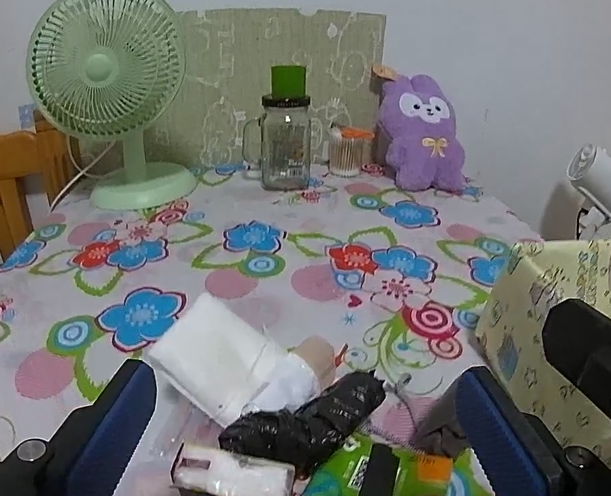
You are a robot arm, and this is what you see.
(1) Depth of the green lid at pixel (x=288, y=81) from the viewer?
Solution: Along the camera's viewing axis, the green lid at pixel (x=288, y=81) is 57.5 cm out.
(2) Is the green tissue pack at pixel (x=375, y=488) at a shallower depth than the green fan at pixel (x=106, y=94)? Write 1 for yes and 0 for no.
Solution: 1
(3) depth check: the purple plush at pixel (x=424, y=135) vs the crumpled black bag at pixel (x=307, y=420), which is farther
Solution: Of the purple plush at pixel (x=424, y=135) and the crumpled black bag at pixel (x=307, y=420), the one sitting further away is the purple plush.
